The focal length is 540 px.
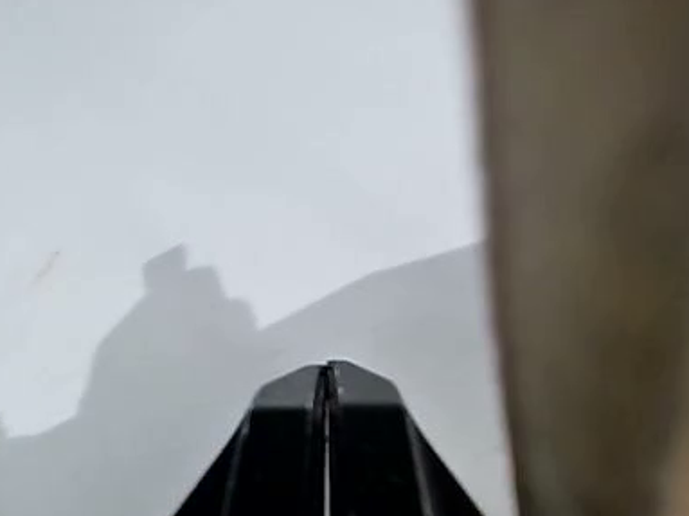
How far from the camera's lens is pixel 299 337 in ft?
0.41

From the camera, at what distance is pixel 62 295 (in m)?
0.16

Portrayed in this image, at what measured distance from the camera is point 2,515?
0.12m

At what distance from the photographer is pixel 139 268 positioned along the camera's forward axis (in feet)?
0.52

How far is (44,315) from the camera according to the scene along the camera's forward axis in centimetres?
16.1

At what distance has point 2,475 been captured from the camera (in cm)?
13.0

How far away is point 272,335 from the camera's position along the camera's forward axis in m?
0.13

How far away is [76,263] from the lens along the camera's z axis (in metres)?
0.17

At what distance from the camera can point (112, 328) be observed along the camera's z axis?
0.487ft
